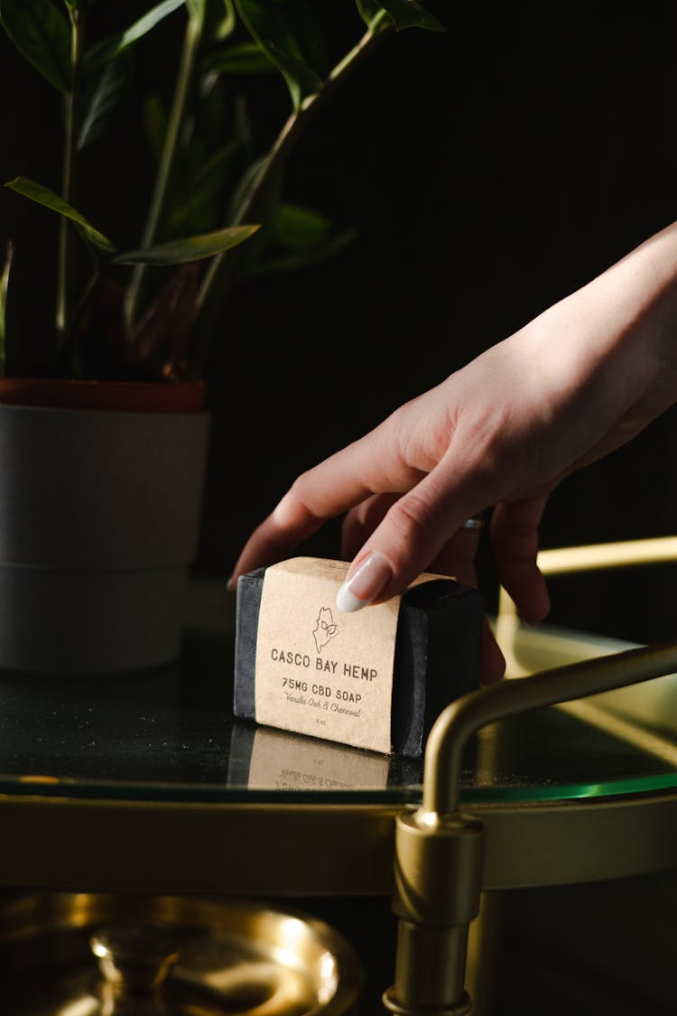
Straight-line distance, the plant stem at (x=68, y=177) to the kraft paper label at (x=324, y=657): 253 millimetres.
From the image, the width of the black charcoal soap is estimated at 67 millimetres.
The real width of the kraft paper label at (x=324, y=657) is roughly 52 millimetres.
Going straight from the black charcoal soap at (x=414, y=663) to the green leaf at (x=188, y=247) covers 186 millimetres.
